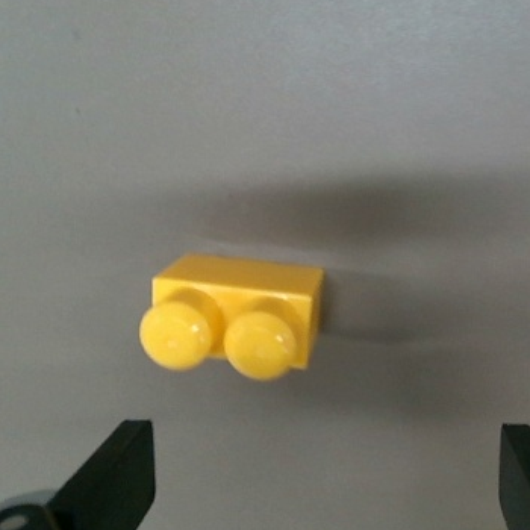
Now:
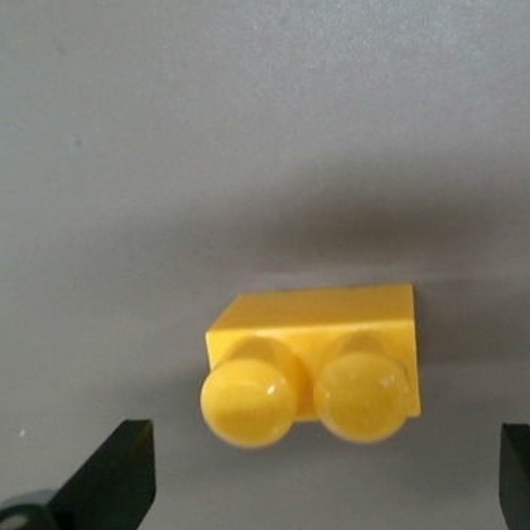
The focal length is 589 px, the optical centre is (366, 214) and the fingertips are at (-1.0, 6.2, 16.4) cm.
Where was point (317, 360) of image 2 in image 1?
[233, 313]
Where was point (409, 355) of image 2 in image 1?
[303, 321]
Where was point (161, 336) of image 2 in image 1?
[117, 274]
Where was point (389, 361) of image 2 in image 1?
[286, 323]
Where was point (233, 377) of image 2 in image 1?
[168, 315]
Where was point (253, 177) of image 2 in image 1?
[213, 163]
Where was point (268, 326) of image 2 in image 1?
[202, 281]
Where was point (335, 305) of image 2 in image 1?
[257, 274]
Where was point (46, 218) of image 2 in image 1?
[40, 165]
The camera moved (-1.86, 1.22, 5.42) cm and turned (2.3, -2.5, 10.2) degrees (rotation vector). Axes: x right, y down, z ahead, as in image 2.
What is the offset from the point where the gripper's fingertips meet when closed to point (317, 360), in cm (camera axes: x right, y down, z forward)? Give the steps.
In image 1: (233, 313)
Lens distortion: small
With the camera's turn undone = (233, 313) rotated by (-2.3, 2.5, -10.2) degrees = (280, 356)
Shift in x = 280 - 317 = -37 px
Pixels from centre = 280 - 366 = -86 px
Depth = (focal length * move right - pixels from centre * move ahead) / shift = (589 * (-1.86) - (-86) * 5.42) / (-37) = (-1095.54 - (-466.12)) / (-37) = -629.42 / (-37) = 17.0 cm
Right of the camera = (x - centre x) * depth / focal length = (317 - 366) * 17.0 / 589 = -1.4 cm
Down from the camera = (y - centre y) * depth / focal length = (360 - 214) * 17.0 / 589 = 4.2 cm
Offset = (right, down, depth) - fingertips = (-1.4, 4.2, 17.0) - (-1.0, 6.2, 16.4) = (-0.4, -2.0, 0.6) cm
Between the fingers? no
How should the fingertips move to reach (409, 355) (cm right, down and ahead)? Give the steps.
In image 1: (303, 321)
Lens distortion: small
With the camera's turn undone = (303, 321) rotated by (-2.3, 2.5, -10.2) degrees = (350, 352)
Shift in x = 350 - 409 = -59 px
Pixels from centre = 350 - 366 = -16 px
Depth = (focal length * move right - pixels from centre * move ahead) / shift = (589 * (-1.86) - (-16) * 5.42) / (-59) = (-1095.54 - (-86.72)) / (-59) = -1008.82 / (-59) = 17.1 cm
Right of the camera = (x - centre x) * depth / focal length = (409 - 366) * 17.1 / 589 = 1.2 cm
Down from the camera = (y - centre y) * depth / focal length = (355 - 214) * 17.1 / 589 = 4.1 cm
Offset = (right, down, depth) - fingertips = (1.2, 4.1, 17.1) - (-1.0, 6.2, 16.4) = (2.2, -2.1, 0.7) cm
Between the fingers? no
